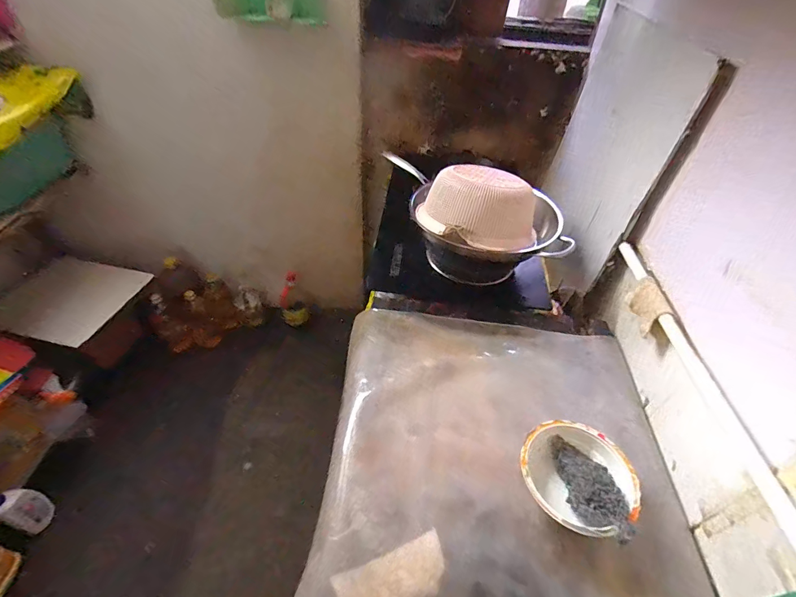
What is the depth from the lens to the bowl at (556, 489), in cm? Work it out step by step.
Edges: (523, 480), (639, 480)
Physical span across the view ≈ 16.6 cm
Apparent span = 639 − 523 = 116 px
Focal length ≈ 400 px
Depth = focal length × physical span ÷ apparent span = 400 × 16.6 ÷ 116 = 57.2 cm
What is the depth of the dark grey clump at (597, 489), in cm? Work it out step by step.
Edges: (556, 435), (624, 543)
Physical span across the view ≈ 17.7 cm
Apparent span = √((624 − 556)² + (543 − 435)²) = 128 px
Depth = focal length × physical span ÷ apparent span = 400 × 17.7 ÷ 128 = 55.3 cm
